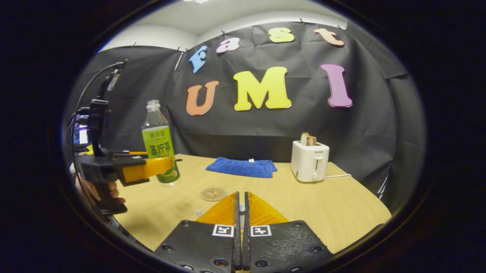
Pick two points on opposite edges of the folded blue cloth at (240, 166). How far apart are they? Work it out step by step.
Physical size ≈ 37.0 cm
Edges: (208, 165), (277, 169)
Apparent size = √((277 - 208)² + (169 - 165)²) = 69 px
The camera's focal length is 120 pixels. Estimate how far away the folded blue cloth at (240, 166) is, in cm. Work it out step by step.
Depth = focal length × physical size / apparent size = 120 × 37.0 / 69 = 64.3 cm
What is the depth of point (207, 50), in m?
0.872
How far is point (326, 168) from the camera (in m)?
0.389
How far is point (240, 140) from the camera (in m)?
0.761
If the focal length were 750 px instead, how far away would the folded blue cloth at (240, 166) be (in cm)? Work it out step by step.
Depth = focal length × physical size / apparent size = 750 × 37.0 / 69 = 402.2 cm
